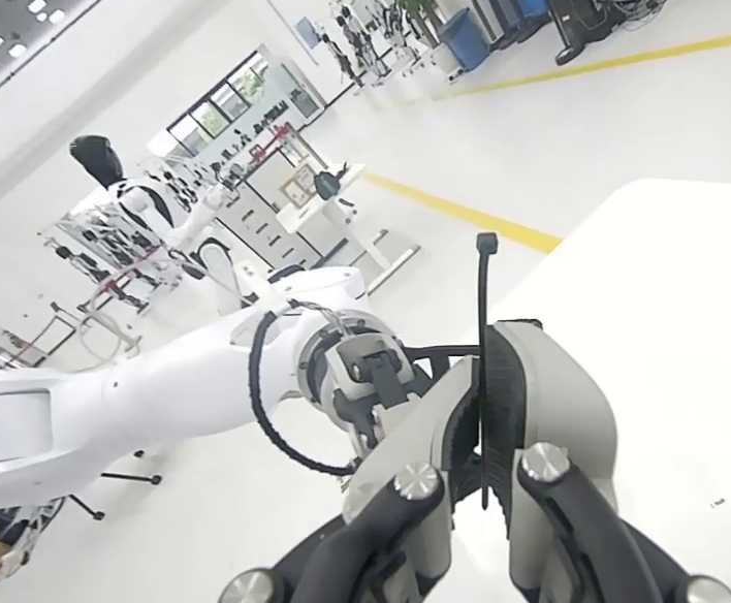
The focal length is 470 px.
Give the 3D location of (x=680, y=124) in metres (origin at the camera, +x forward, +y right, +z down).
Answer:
(1.948, 1.470, -0.833)

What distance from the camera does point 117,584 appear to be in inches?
101.13

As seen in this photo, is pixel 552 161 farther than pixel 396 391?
Yes

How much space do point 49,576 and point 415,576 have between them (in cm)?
406.0

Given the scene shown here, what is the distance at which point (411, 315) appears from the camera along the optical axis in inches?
96.07

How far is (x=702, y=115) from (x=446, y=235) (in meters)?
1.47

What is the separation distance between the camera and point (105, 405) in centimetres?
45.6

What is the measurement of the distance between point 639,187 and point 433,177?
122.58 inches

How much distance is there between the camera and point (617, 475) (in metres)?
0.40

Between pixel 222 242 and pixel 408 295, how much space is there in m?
1.30

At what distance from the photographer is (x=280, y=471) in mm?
2272

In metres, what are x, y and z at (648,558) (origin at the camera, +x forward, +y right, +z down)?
(0.064, 0.048, 0.044)

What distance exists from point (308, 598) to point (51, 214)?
7.19 metres

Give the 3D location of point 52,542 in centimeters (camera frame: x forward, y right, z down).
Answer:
(369.5, -209.5, 172.5)

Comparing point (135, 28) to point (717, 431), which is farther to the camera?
point (135, 28)

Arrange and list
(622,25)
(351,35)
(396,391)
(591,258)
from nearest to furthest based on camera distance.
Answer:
1. (396,391)
2. (591,258)
3. (622,25)
4. (351,35)

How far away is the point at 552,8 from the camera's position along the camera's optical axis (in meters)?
3.59

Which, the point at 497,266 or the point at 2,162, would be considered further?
the point at 2,162

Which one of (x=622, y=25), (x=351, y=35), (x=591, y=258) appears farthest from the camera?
(x=351, y=35)

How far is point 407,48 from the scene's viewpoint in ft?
19.05

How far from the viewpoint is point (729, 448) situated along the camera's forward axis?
1.102 ft

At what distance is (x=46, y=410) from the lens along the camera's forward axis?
0.48 m

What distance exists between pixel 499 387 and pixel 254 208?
3748 mm
